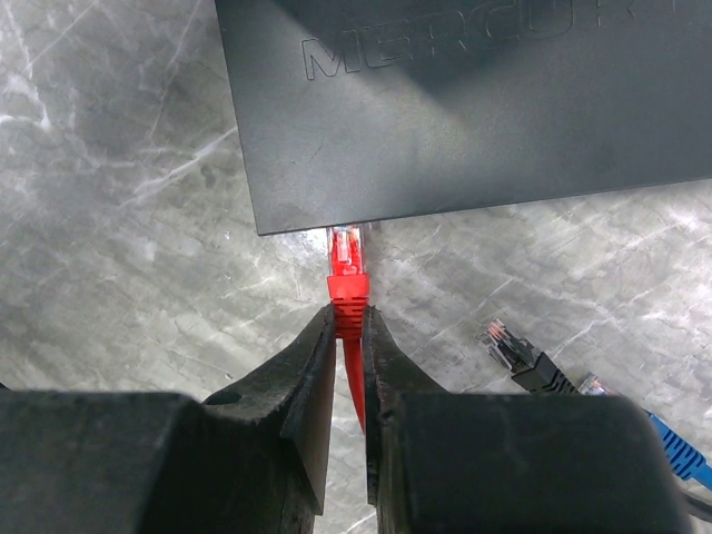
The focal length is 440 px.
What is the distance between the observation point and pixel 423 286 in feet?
0.539

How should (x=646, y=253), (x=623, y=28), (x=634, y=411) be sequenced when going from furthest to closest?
1. (x=646, y=253)
2. (x=623, y=28)
3. (x=634, y=411)

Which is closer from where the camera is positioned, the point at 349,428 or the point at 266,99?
the point at 266,99

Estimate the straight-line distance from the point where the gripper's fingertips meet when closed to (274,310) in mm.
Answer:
40

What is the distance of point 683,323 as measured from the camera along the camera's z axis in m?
0.154

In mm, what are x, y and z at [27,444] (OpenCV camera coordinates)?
(-25, 14, 33)

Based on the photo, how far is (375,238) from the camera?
16.3 cm

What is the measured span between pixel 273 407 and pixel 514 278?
115mm

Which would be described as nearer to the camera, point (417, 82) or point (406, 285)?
point (417, 82)

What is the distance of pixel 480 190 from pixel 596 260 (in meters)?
0.058

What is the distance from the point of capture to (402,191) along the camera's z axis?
132 millimetres

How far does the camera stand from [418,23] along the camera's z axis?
12.1 centimetres

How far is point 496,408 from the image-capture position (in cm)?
3.4

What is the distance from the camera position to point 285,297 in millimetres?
173

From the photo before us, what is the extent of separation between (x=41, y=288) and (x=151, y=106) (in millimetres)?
96

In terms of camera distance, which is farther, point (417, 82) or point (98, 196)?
point (98, 196)

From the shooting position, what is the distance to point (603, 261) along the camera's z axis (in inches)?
6.03

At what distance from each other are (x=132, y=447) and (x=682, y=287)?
17.5 centimetres

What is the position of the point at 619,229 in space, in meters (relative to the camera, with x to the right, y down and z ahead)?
(0.088, -0.012, 0.150)

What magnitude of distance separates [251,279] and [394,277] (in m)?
0.056

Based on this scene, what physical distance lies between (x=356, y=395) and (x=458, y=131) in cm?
9.6

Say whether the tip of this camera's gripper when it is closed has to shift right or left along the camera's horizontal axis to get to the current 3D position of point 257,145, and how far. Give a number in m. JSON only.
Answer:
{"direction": "left", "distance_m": 0.028}

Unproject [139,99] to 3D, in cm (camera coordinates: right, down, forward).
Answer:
(-8.5, -6.3, 16.4)

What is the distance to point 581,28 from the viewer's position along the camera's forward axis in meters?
0.116

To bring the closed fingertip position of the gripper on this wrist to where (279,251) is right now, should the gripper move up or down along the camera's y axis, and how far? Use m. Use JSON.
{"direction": "up", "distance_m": 0.023}

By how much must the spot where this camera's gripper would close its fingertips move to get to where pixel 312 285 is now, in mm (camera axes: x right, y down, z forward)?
(-15, -10, 21)

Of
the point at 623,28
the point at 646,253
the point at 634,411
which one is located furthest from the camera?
the point at 646,253
